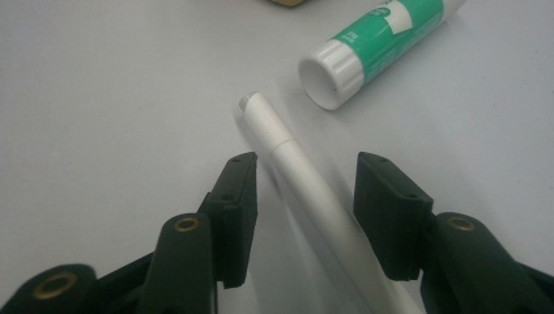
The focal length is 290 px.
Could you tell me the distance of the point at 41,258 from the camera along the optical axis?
0.100 m

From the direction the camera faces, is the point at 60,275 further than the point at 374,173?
No

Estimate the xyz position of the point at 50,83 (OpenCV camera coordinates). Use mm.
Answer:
(-107, -35, 132)

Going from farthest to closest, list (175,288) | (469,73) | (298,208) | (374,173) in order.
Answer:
(469,73), (298,208), (374,173), (175,288)

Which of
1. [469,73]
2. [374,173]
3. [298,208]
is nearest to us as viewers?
[374,173]

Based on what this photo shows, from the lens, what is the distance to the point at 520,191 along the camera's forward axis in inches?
4.40

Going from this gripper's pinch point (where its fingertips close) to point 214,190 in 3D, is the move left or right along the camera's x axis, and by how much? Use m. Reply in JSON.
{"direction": "left", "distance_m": 0.025}

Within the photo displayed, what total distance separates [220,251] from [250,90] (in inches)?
3.30

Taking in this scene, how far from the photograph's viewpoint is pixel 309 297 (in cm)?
9.4

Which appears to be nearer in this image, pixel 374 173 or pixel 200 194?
pixel 374 173

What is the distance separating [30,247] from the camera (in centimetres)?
10.1

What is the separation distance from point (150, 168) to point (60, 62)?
7.8 cm

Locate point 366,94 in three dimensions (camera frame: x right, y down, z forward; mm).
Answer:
(41, -29, 132)

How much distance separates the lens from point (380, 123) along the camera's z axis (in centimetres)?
12.6

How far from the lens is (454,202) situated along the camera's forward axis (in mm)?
110

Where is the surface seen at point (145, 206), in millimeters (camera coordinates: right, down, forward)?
(-50, 19, 108)

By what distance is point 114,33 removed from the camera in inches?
5.76

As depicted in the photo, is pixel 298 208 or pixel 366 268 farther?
pixel 298 208

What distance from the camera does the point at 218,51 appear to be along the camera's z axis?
0.142 meters

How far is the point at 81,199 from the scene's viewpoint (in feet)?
0.357

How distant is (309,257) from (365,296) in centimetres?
2.4

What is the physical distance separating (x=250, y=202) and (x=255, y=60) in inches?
3.35

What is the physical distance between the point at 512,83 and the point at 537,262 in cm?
8.4

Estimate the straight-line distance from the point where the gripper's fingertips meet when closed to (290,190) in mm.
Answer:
8

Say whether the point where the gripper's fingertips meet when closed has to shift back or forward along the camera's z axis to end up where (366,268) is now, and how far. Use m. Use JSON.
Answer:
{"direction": "back", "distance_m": 0.030}

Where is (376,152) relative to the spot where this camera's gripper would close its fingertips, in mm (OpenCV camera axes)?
(33, -8, 7)

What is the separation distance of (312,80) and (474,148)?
75 millimetres
